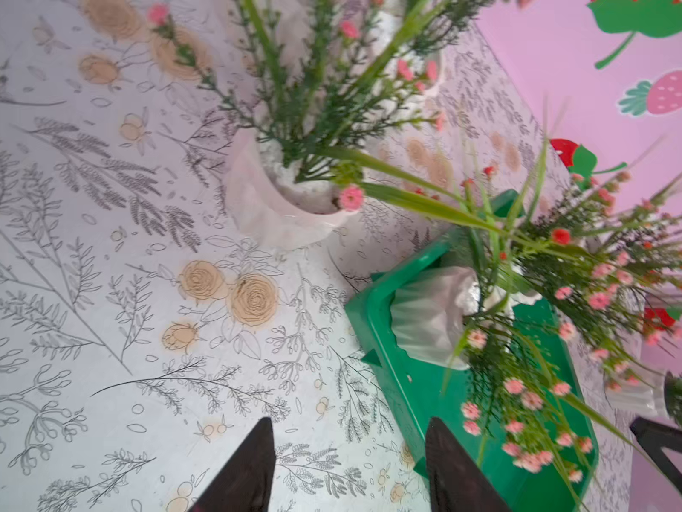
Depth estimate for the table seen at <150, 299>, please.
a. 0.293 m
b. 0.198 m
b. 0.198 m
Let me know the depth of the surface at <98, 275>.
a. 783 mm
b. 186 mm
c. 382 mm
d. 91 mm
b. 186 mm
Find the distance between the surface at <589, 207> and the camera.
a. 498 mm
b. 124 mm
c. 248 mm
c. 248 mm
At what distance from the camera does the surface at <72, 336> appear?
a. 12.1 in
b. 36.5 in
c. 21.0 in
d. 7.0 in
d. 7.0 in
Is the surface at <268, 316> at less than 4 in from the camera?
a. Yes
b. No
b. No
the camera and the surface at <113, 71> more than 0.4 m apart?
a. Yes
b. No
b. No
